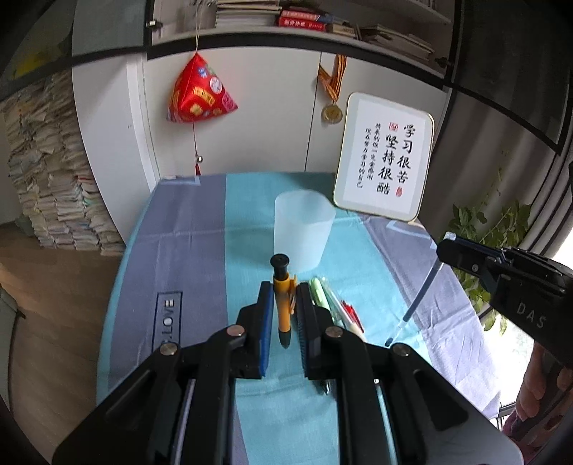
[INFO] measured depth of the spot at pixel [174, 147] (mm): 603
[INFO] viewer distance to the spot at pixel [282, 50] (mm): 449
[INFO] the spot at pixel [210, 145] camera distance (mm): 621
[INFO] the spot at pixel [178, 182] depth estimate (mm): 448
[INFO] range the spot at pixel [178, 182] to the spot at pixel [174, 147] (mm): 253
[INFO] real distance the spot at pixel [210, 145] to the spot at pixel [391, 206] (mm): 550
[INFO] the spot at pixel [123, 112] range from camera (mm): 425
